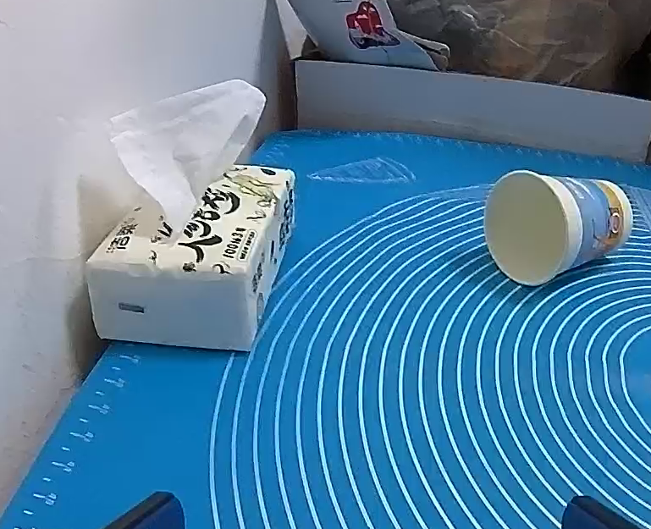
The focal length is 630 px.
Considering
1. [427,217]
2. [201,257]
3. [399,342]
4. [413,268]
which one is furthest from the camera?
[427,217]

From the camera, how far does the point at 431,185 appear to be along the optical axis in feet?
1.655

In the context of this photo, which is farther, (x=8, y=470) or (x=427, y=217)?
(x=427, y=217)

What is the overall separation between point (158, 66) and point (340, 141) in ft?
0.773

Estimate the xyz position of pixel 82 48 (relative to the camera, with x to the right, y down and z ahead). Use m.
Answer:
(-0.130, -0.118, 0.307)

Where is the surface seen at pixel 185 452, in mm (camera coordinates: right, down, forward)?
(-63, 82, 268)

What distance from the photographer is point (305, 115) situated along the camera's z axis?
0.656m

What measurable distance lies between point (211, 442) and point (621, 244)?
0.958 ft

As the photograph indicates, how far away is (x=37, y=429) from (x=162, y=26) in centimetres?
26.0

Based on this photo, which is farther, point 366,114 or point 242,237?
point 366,114

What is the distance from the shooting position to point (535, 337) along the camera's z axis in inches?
13.22

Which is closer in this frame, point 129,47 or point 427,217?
point 129,47

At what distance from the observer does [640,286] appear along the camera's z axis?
0.380 metres

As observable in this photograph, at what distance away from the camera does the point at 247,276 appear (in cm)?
30.5

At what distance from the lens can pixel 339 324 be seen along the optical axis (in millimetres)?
347

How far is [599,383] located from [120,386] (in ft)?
0.807

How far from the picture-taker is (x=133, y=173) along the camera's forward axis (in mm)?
314

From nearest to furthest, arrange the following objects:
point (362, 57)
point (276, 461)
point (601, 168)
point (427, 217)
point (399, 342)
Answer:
point (276, 461), point (399, 342), point (427, 217), point (601, 168), point (362, 57)

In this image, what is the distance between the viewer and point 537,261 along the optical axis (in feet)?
1.198

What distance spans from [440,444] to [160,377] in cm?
14.4

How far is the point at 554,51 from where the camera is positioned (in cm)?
57.7

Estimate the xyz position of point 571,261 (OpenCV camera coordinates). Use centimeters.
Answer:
(14.7, -0.4, 35.9)

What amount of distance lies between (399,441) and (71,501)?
14.8 centimetres
